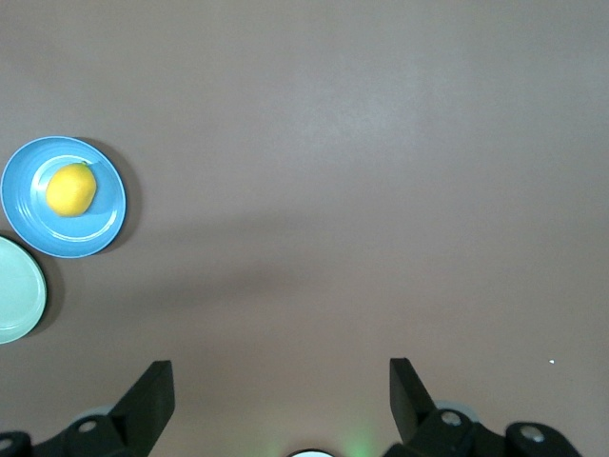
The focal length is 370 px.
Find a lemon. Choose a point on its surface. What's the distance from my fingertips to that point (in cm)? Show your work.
Where the fingertips would meet: pixel (282, 364), depth ≈ 16.4 cm
Lemon: pixel (72, 186), depth ≈ 55.2 cm
Ahead = object depth - fingertip depth = 55.2 - 16.4 = 38.8 cm
Right of the fingertips ≈ -34.3 cm
Down from the fingertips ≈ -12.6 cm
Straight-line distance = √(ahead² + right² + down²) = √(38.8² + (-34.3)² + (-12.6)²) = 53.3 cm
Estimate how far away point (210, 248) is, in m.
0.64
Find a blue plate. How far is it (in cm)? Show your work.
Pixel: (81, 235)
Edge pixels: (63, 137), (63, 257)
Span in pixels = 257 - 137 = 120 px
Physical span ≈ 19.7 cm
Distance from the camera = focal length · physical span / span in pixels = 370 · 19.7 / 120 = 60.7 cm
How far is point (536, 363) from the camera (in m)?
0.69
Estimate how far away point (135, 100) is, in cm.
58.8
